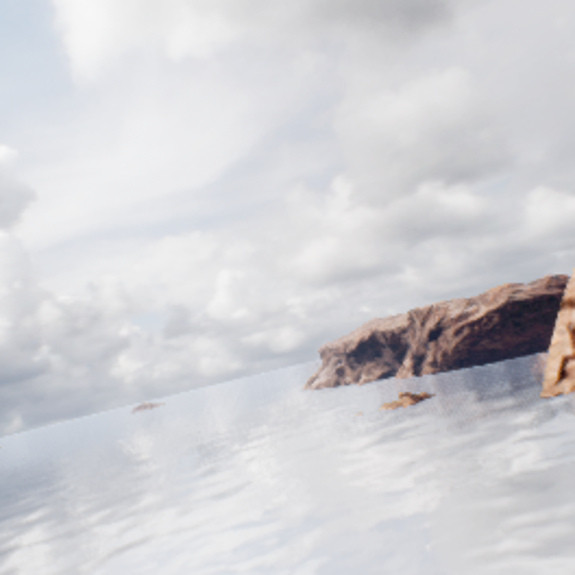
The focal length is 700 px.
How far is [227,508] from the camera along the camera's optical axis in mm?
67149

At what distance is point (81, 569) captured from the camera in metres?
56.9

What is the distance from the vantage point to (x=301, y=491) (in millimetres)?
67092

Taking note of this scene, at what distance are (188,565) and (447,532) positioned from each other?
1918 centimetres

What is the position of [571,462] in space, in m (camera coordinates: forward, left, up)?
(54.05, -21.64, -13.58)

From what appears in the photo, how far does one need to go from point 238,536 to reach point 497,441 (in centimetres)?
2818

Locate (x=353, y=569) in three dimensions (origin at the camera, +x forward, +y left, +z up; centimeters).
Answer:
(4160, -387, -1694)

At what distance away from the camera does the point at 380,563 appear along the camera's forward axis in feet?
137

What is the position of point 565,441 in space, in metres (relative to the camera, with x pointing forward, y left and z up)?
(62.04, -24.27, -13.67)

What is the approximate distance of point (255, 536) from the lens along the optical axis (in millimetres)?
54302

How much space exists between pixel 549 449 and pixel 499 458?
4.19 metres

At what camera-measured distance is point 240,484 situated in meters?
78.4

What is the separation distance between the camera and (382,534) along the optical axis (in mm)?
47090

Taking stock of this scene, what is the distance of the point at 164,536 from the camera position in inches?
2422

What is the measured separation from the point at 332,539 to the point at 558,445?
23993mm

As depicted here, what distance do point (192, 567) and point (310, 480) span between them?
23.3m

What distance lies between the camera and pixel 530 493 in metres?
48.7
